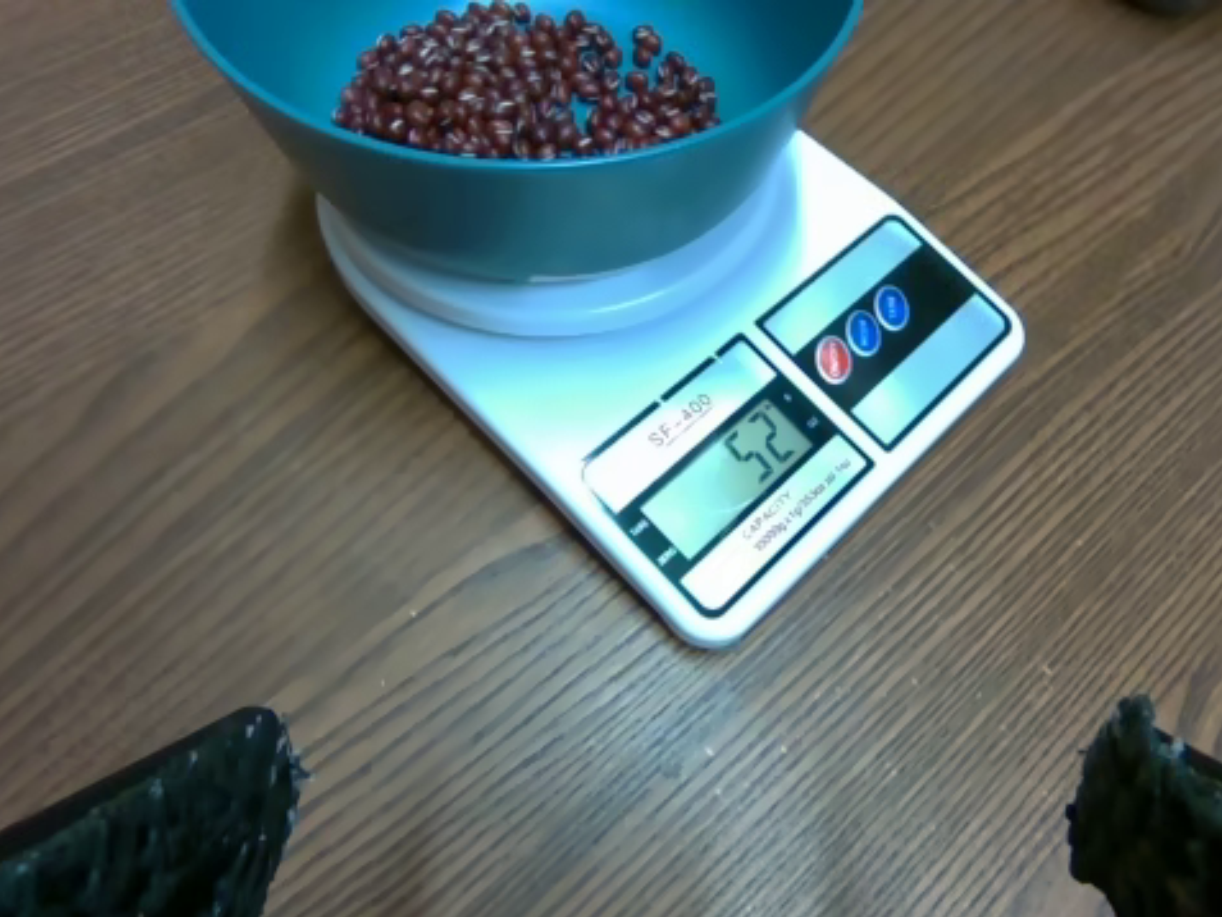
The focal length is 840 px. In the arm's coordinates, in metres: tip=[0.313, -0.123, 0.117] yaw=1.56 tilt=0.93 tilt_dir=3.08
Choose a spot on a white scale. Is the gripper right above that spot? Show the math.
White scale: pixel (751, 475)
Spot straight below the gripper: (662, 829)
Gap right in the image ≈ 0.022 m
Gap up in the image ≈ 0.090 m
Image right, in the arm's axes = (cos(yaw), sin(yaw)) = (cos(1.56), sin(1.56)) = (0.011, 1.000)
Image up, in the arm's axes = (-sin(yaw), cos(yaw)) = (-1.000, 0.011)
Move = gap right × image right + gap up × image up = 0.022 × (0.011, 1.000) + 0.090 × (-1.000, 0.011) = (-0.090, 0.023) m
New position = tip + move = (0.313, -0.123) + (-0.090, 0.023) = (0.223, -0.100) m
Length of the move = √((-0.090)² + 0.023²) = 0.093 m
Lined up (within 0.02 m)? 0.093 ≥ 0.02, so no
